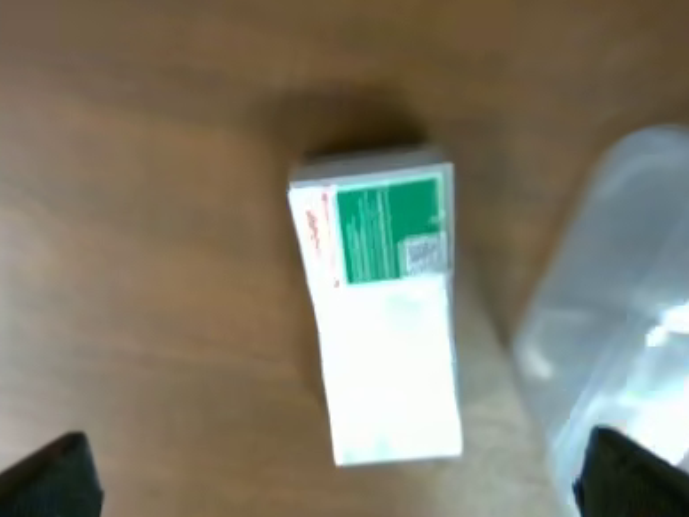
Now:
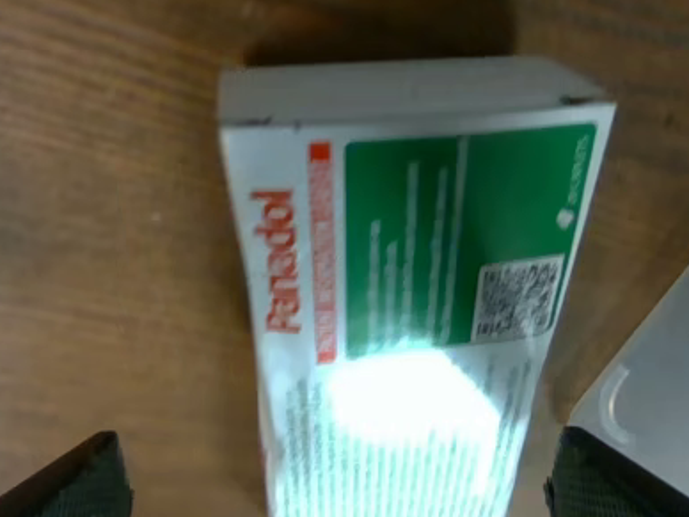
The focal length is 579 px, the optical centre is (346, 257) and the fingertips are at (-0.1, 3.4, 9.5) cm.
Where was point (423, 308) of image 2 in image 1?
[375, 261]
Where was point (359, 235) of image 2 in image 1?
[342, 229]
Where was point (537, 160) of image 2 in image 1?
[414, 195]
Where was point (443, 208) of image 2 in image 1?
[375, 217]
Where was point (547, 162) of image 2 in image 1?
[419, 195]
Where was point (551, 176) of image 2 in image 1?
[422, 201]
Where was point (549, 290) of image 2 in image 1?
[435, 252]
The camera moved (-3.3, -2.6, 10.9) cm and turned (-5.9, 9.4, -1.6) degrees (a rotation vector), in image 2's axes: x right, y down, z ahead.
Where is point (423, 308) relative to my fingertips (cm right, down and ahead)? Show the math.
Match in image 1: (375, 261)
Lens distortion: small
Without the rotation = (375, 261) rotated by (5.9, -9.4, 1.6) degrees = (280, 200)
Disparity in x = 280 - 423 = -143 px
Pixels from centre = 280 - 346 = -66 px
Depth = (focal length * move right - pixels from centre * move ahead) / disparity = (579 * (-3.3) - (-66) * 10.9) / (-143) = (-1910.7 - (-719.4)) / (-143) = -1191.3 / (-143) = 8.3 cm
Right of the camera = (x - centre x) * depth / focal length = (423 - 346) * 8.3 / 579 = 1.1 cm
Down from the camera = (y - centre y) * depth / focal length = (308 - 257) * 8.3 / 579 = 0.7 cm
From the fingertips = (right, down, depth) - fingertips = (1.1, 0.7, 8.3) - (-0.1, 3.4, 9.5) = (1.2, -2.7, -1.2) cm
Would the fingertips close on that exact spot? no
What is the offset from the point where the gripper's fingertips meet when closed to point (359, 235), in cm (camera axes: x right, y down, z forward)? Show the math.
Match in image 1: (342, 229)
Lens distortion: small
Without the rotation = (342, 229) rotated by (5.9, -9.4, 1.6) degrees = (247, 166)
Disparity in x = 247 - 359 = -112 px
Pixels from centre = 247 - 346 = -99 px
Depth = (focal length * move right - pixels from centre * move ahead) / disparity = (579 * (-3.3) - (-99) * 10.9) / (-112) = (-1910.7 - (-1079.1)) / (-112) = -831.6 / (-112) = 7.4 cm
Right of the camera = (x - centre x) * depth / focal length = (359 - 346) * 7.4 / 579 = 0.2 cm
Down from the camera = (y - centre y) * depth / focal length = (235 - 257) * 7.4 / 579 = -0.3 cm
From the fingertips = (right, down, depth) - fingertips = (0.2, -0.3, 7.4) - (-0.1, 3.4, 9.5) = (0.3, -3.7, -2.1) cm
Would the fingertips close on that exact spot? no
